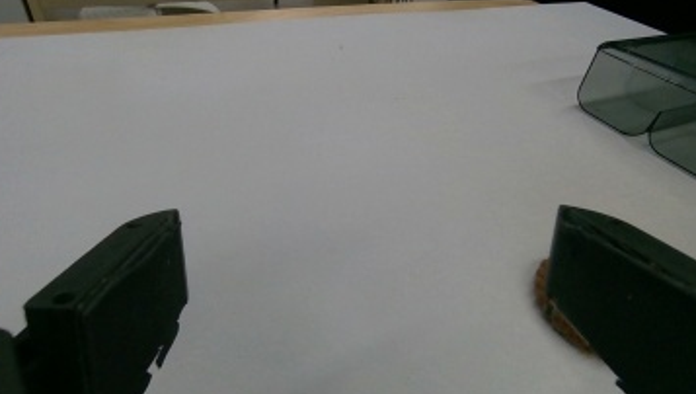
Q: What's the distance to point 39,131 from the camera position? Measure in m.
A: 0.232 m
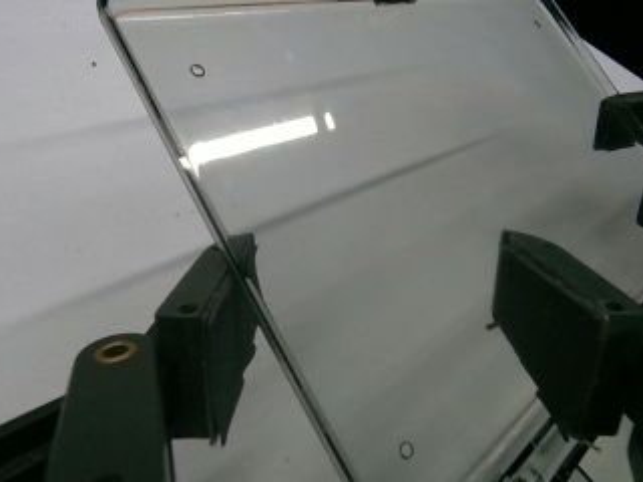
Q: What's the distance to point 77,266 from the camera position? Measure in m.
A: 0.140 m
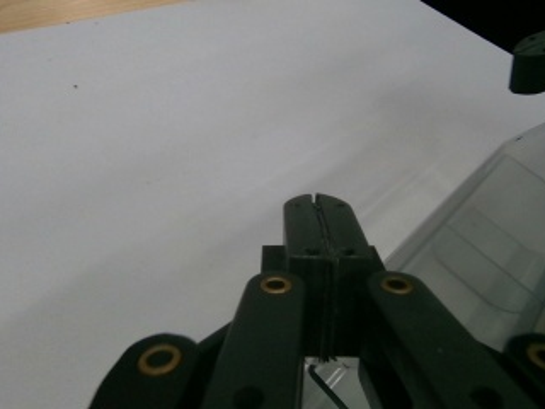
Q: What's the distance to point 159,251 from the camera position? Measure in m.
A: 0.187 m
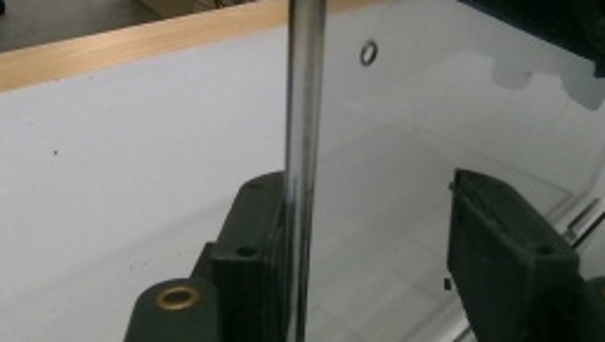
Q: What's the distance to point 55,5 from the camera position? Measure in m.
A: 1.839 m
